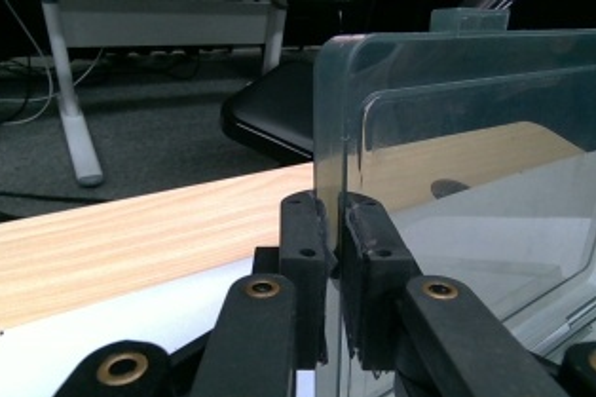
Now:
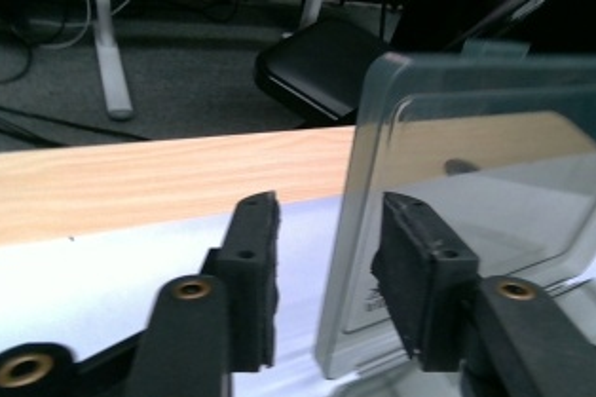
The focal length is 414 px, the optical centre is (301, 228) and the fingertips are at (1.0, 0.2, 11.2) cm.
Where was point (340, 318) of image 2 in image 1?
[341, 391]
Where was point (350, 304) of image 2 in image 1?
[349, 374]
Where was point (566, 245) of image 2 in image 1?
[586, 260]
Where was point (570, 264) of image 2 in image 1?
[595, 281]
